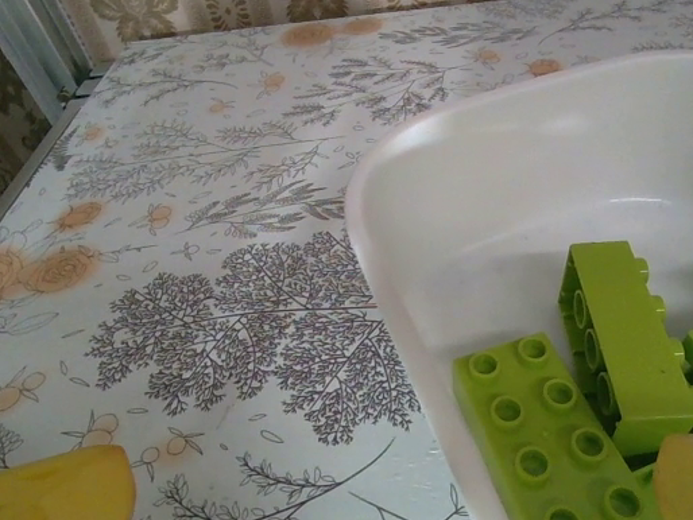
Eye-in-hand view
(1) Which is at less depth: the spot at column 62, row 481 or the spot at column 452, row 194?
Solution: It looks like the spot at column 62, row 481 is nearer.
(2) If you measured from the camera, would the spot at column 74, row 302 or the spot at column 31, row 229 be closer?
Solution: the spot at column 74, row 302
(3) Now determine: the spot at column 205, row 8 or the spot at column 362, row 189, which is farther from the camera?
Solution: The spot at column 205, row 8, I'd say.
